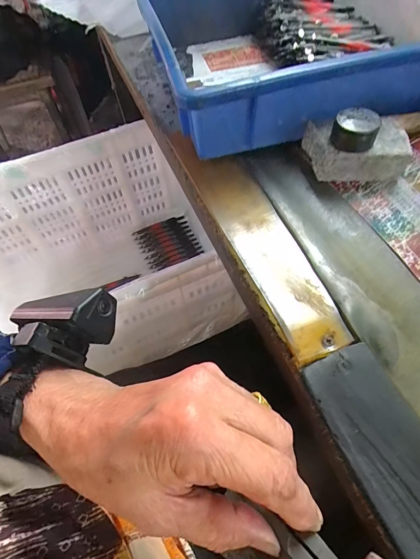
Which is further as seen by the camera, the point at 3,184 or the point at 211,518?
the point at 3,184

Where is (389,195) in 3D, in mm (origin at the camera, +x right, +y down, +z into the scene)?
(164, -77, 297)

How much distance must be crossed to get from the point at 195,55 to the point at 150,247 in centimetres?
40.2

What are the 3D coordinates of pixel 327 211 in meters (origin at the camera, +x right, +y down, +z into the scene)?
(0.106, -0.062, 0.292)

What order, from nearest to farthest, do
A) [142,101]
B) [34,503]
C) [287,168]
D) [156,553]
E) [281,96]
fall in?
1. [34,503]
2. [156,553]
3. [281,96]
4. [287,168]
5. [142,101]

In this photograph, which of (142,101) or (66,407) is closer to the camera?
(66,407)

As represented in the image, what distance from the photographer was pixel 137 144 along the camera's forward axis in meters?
0.598

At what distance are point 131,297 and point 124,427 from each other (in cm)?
28.7

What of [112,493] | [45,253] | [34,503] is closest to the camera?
[112,493]

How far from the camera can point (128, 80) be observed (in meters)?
0.473

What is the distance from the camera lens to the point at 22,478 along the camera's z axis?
197mm

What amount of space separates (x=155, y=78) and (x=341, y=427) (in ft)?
1.515

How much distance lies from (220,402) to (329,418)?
0.299 feet

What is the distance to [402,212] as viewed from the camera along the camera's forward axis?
284 millimetres

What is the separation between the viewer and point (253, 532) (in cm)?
13.7

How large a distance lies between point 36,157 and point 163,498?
0.567 m

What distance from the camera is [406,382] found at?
208mm

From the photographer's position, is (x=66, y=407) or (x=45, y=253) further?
(x=45, y=253)

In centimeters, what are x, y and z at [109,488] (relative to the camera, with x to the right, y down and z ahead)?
(-4.1, 8.5, 13.2)

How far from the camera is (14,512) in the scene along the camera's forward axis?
180mm

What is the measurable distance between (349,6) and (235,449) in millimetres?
539

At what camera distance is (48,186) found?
580 mm

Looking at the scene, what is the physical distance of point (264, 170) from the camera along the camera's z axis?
12.70 inches
